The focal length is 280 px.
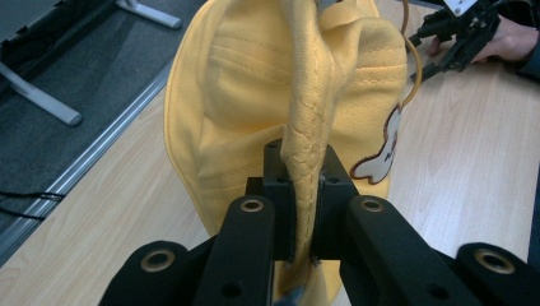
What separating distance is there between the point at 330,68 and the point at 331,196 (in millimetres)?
37

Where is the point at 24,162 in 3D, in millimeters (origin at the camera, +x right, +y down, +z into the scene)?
(-1103, 42, 1233)

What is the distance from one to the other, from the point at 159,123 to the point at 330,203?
0.458 m

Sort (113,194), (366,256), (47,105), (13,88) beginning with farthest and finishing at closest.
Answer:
(13,88) → (47,105) → (113,194) → (366,256)

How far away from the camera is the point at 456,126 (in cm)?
42.4

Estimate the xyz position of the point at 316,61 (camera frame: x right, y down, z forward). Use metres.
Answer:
(0.013, -0.026, 0.078)

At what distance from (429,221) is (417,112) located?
176 mm

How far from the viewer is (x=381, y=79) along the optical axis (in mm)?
125

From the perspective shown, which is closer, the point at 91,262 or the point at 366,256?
the point at 366,256

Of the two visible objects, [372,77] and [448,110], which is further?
[448,110]

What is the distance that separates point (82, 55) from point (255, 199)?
1.899m

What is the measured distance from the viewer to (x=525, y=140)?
1.319ft

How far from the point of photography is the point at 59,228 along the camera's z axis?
0.405 m

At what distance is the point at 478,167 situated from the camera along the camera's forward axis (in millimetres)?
390

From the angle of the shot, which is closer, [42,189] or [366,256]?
[366,256]

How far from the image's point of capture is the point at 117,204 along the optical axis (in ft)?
1.362

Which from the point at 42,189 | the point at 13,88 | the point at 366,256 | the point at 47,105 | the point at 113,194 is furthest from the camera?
the point at 13,88

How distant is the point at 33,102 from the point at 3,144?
0.250 meters

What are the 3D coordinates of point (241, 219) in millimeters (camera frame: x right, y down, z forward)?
(-7, 16, 69)

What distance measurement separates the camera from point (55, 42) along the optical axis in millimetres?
1628

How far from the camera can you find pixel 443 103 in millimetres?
446

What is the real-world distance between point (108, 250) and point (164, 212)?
0.292 feet

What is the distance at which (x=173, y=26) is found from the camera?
1.563 meters
